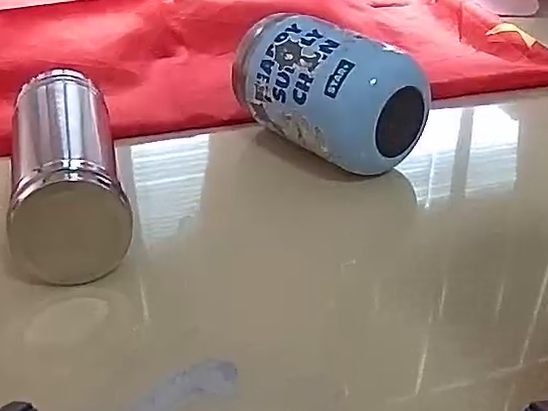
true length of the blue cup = 133 mm
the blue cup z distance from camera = 428 mm
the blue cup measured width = 79 mm
